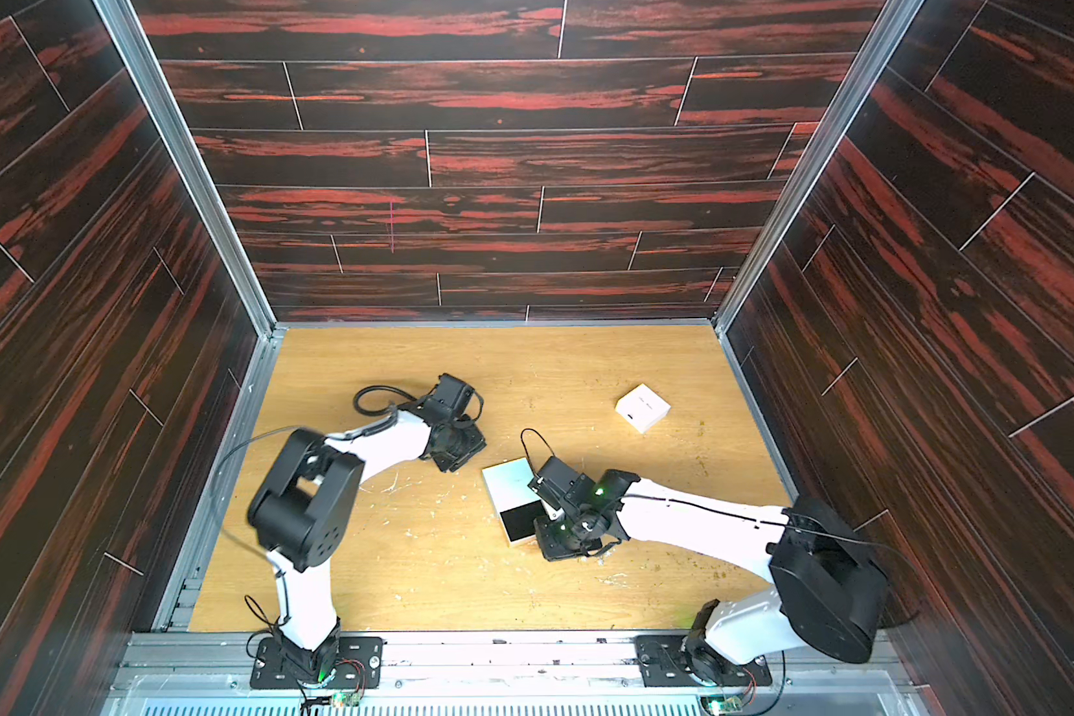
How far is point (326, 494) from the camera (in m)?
0.50
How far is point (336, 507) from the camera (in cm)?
49.4
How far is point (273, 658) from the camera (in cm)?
75.3
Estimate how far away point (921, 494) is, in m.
0.71
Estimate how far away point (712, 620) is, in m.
0.65
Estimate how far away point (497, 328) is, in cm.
121.4
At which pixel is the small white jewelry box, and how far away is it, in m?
(642, 409), 1.030 m
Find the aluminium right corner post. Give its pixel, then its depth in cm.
(800, 185), 93.1 cm
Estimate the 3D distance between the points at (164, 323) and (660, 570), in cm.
99.7
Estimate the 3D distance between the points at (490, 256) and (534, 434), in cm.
46.8
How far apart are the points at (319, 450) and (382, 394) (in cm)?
39.4
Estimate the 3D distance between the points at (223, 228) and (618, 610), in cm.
107.1
